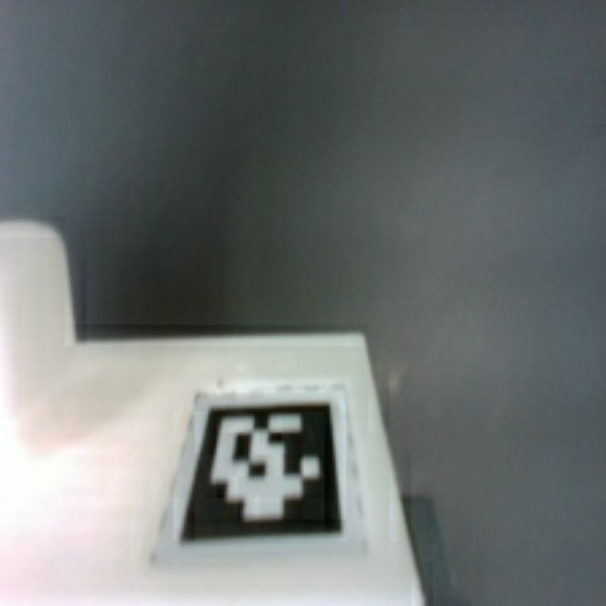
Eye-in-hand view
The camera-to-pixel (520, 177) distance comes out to 0.144 m.
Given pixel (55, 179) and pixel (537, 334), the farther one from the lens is pixel (537, 334).
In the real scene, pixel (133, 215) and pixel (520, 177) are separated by 0.124 m, point to point.
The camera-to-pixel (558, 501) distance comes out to 0.171 m.
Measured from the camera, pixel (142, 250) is 0.127 m away.
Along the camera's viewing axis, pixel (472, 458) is 0.160 m out.
